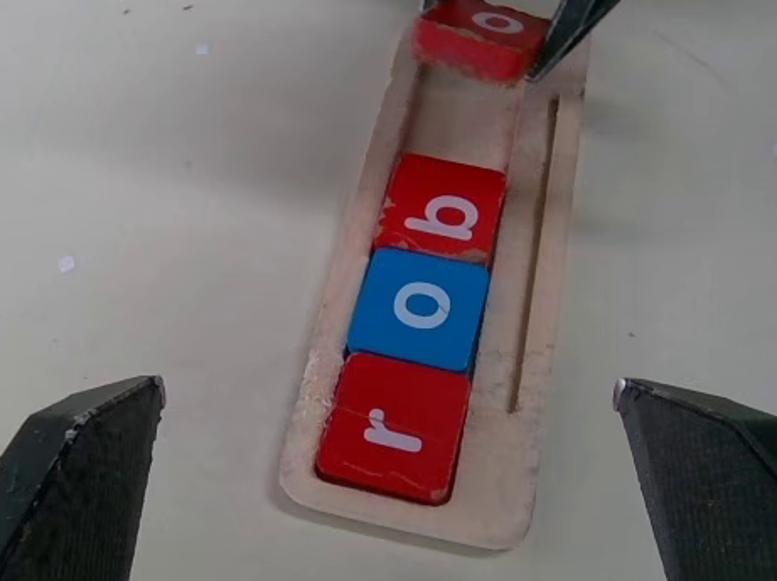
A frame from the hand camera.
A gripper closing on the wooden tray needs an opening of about 60 mm.
